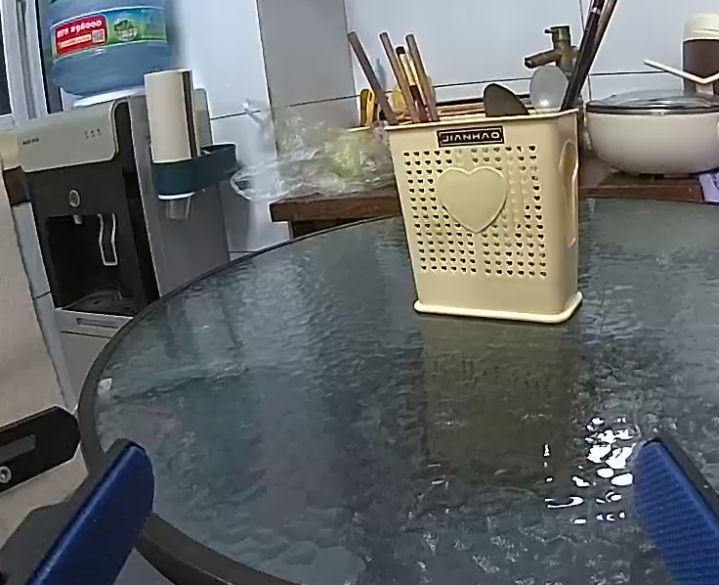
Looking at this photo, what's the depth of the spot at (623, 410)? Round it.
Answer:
31 centimeters
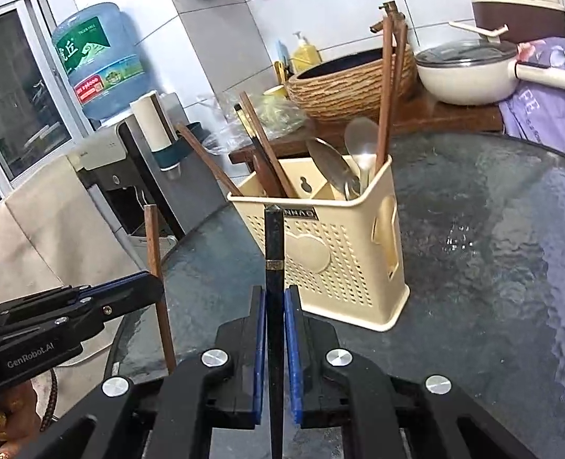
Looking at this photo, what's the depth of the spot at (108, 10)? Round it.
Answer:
74 centimeters
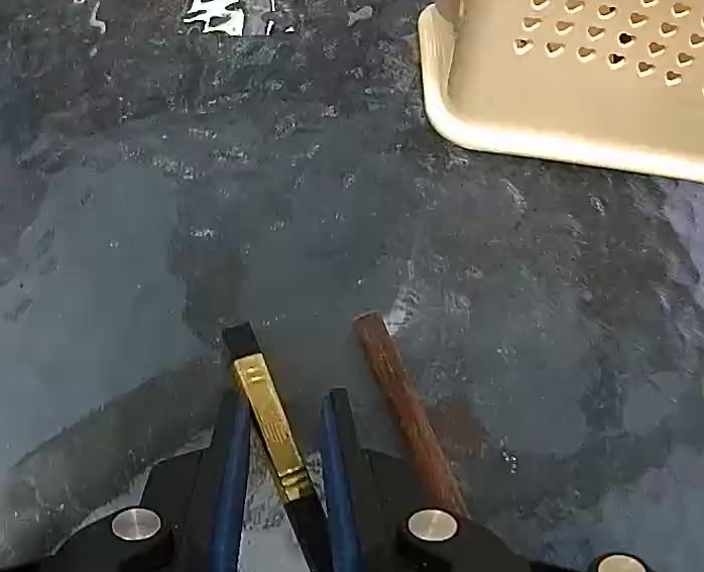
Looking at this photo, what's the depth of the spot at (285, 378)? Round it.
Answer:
14 centimeters
